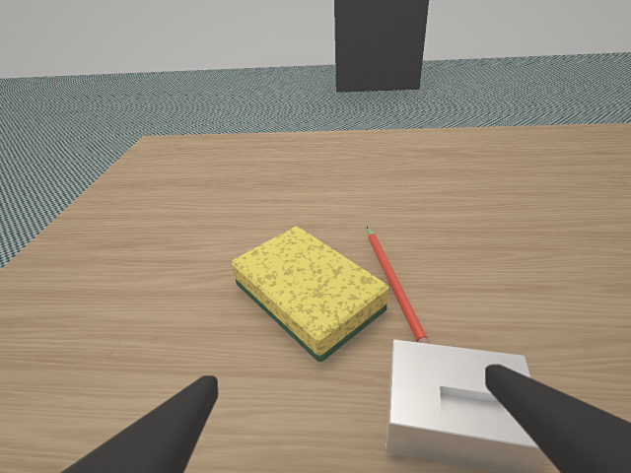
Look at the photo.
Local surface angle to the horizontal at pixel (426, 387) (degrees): 0
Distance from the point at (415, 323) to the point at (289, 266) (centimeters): 10
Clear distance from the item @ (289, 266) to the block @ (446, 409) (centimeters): 3
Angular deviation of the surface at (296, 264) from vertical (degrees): 90
